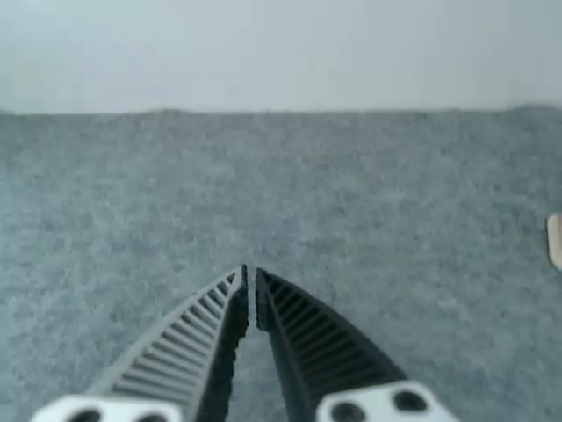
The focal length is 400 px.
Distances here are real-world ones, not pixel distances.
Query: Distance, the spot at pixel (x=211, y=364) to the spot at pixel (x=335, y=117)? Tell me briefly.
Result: Roughly 402 mm in a straight line.
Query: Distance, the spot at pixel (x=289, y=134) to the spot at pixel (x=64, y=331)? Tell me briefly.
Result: Roughly 279 mm in a straight line.
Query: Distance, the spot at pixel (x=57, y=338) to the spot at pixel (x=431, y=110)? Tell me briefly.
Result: Roughly 436 mm in a straight line.
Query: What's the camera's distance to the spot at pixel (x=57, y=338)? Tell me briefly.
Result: Approximately 230 mm.
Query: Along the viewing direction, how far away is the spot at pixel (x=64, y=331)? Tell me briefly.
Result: Around 233 mm.
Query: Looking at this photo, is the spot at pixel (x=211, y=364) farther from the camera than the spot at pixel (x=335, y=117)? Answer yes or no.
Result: no
